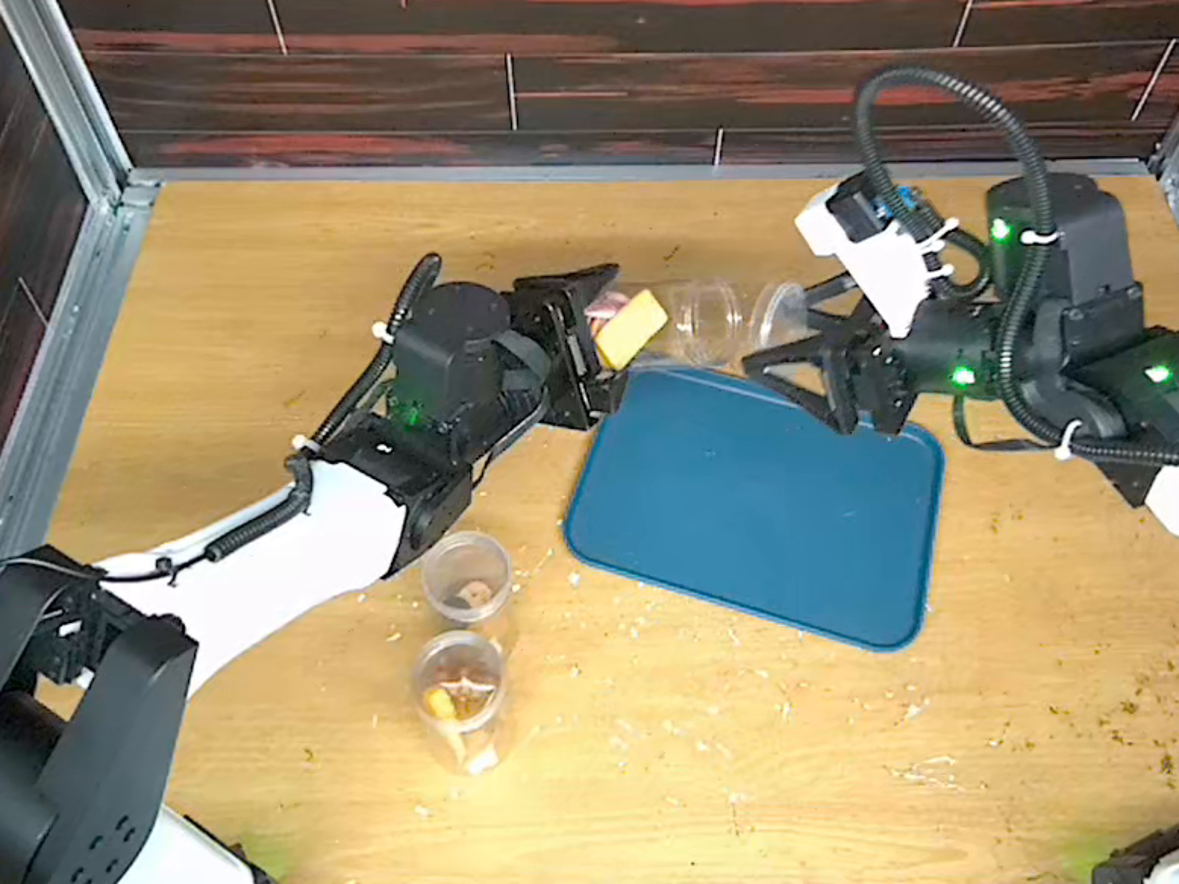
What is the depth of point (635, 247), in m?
1.16
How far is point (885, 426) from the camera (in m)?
0.65
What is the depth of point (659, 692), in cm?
87.3
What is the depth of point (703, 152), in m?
1.24
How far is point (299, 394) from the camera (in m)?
1.05
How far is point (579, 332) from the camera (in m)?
0.76
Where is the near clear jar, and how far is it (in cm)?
(461, 680), 79.1 cm
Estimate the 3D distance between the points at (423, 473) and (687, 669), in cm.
34.2
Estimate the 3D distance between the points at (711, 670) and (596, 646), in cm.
9.4
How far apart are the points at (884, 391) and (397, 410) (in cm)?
29.0
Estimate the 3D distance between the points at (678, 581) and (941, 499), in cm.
24.4
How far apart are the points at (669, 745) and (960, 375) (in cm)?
40.1
